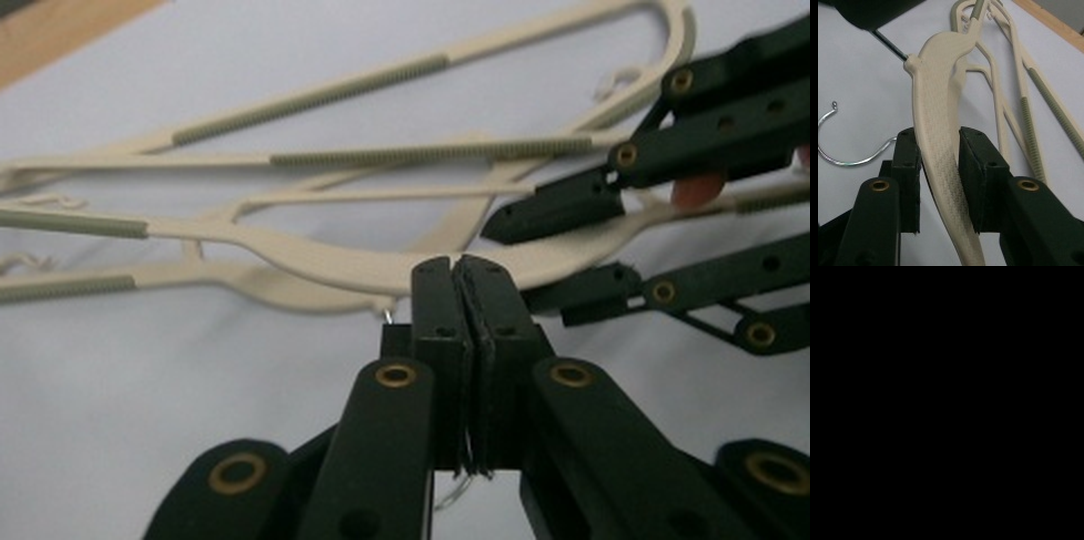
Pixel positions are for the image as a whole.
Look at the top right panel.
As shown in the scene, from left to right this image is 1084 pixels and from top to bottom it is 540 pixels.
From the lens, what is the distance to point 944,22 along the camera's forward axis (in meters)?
0.271

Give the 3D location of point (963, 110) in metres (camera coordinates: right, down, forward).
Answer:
(0.010, -0.018, 0.198)

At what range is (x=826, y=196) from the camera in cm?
12.6

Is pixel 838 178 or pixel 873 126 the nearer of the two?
pixel 838 178

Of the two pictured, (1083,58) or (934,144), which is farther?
(1083,58)

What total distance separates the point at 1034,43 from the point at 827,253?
30.3cm

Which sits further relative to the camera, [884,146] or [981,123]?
[981,123]

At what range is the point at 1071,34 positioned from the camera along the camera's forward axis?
1.283ft

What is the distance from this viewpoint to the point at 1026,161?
0.185 m

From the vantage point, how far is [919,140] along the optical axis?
85 mm

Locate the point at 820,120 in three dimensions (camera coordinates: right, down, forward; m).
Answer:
(-0.088, -0.009, 0.152)

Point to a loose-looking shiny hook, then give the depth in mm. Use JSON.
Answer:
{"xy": [847, 164], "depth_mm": 140}

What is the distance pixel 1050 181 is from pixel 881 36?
0.192 metres

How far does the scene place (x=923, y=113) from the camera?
0.284 feet

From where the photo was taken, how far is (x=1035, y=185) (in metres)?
0.072

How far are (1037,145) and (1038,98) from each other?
61 millimetres

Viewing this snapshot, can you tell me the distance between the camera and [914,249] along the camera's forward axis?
0.125 metres

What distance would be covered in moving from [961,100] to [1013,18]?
7.27 inches
